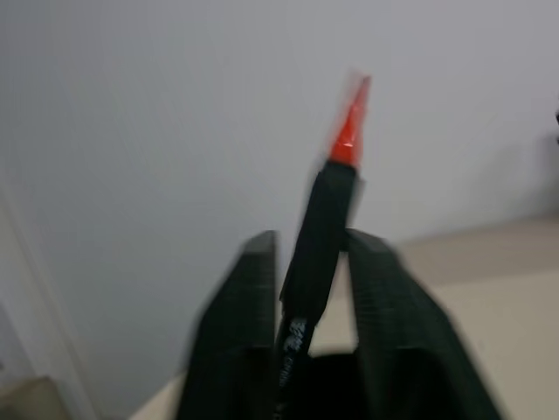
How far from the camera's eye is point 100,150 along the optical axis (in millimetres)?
832

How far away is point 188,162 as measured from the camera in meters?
0.789

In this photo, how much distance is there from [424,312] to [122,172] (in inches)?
34.39

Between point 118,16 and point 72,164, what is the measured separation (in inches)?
14.58

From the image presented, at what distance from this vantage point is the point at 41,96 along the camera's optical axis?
0.834 m

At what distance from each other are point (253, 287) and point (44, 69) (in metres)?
0.989

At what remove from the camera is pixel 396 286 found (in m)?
0.073

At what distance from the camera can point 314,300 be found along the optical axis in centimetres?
9.9

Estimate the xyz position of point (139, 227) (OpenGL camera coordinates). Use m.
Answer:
(-0.350, -0.039, -0.864)

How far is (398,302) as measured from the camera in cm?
6.9

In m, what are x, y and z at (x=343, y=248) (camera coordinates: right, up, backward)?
(0.019, -0.011, -0.100)

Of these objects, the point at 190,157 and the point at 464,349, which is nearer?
the point at 464,349

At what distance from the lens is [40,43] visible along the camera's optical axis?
79.4 centimetres

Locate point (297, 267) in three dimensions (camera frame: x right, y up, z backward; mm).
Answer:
(5, -16, -99)

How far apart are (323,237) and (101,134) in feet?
2.837

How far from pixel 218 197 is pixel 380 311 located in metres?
0.738

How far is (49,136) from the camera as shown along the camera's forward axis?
2.812 feet

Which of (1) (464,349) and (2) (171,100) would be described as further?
(2) (171,100)

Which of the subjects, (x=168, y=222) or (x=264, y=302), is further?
(x=168, y=222)

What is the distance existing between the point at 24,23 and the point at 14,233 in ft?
1.888

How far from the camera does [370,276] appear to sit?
0.246ft
